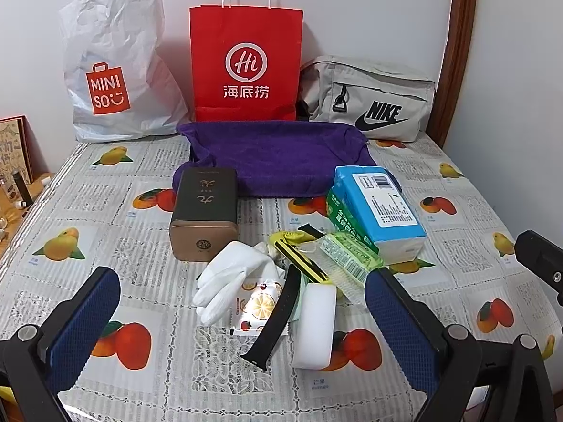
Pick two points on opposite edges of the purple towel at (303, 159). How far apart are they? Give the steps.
Real size ≈ 34.6 cm
Edges: (188, 159), (373, 159)
Size in the image = 373 - 188 = 185 px
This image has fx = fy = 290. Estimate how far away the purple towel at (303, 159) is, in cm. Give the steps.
Distance = focal length * real size / size in the image = 290 * 34.6 / 185 = 54.2 cm
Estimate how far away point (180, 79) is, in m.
0.688
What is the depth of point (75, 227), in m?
0.391
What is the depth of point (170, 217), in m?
0.422
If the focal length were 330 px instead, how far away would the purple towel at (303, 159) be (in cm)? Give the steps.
Distance = focal length * real size / size in the image = 330 * 34.6 / 185 = 61.7 cm
